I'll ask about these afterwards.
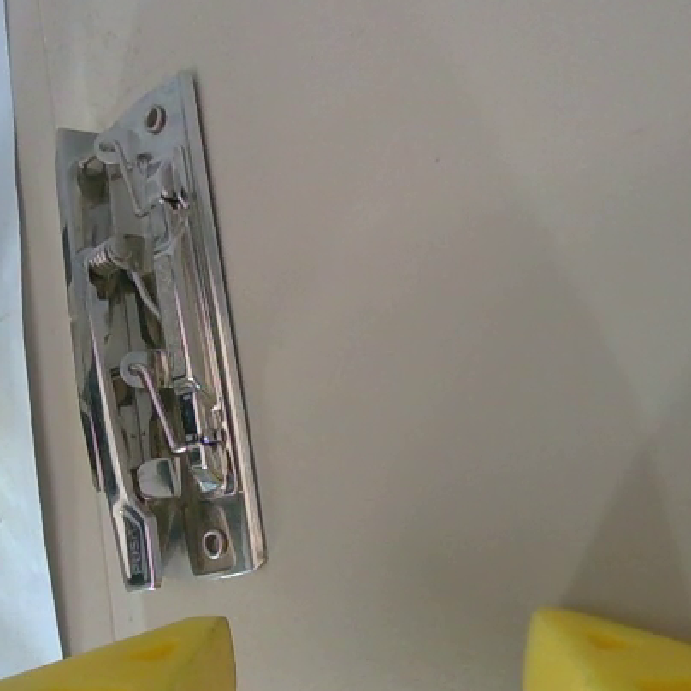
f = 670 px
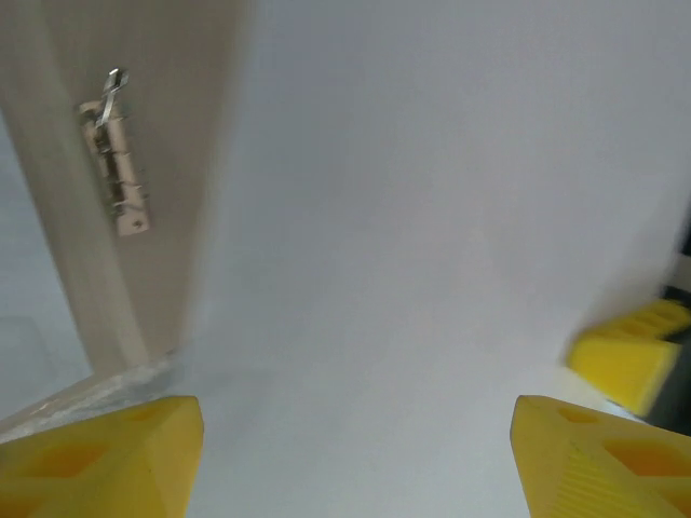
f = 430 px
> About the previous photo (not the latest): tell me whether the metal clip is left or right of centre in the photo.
left
